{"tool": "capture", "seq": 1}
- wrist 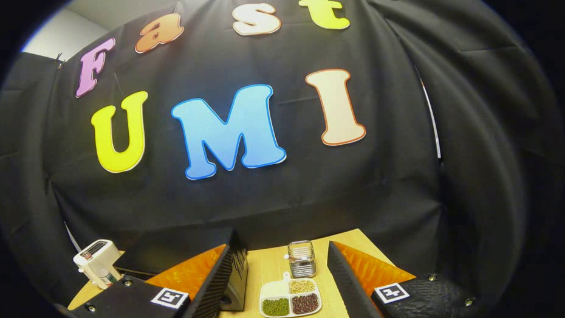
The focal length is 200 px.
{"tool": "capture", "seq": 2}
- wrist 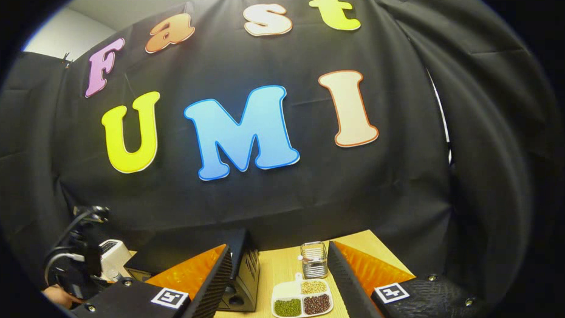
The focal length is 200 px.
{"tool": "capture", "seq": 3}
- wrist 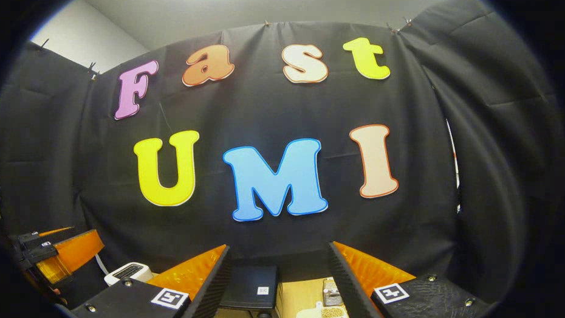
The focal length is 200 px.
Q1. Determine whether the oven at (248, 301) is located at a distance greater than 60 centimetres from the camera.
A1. No.

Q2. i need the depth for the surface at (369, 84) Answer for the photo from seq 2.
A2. 60.4 centimetres from the camera.

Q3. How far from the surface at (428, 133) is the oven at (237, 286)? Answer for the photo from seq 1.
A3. I get 83.3 centimetres.

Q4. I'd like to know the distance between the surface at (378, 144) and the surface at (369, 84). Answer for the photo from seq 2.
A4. Roughly 24.4 centimetres.

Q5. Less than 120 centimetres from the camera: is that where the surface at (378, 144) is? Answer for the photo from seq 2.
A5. Yes.

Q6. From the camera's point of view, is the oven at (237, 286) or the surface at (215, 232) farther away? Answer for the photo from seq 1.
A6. The surface at (215, 232), it's more distant.

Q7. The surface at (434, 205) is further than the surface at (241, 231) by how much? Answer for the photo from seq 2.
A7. The surface at (434, 205) sits 8.1 centimetres further back.

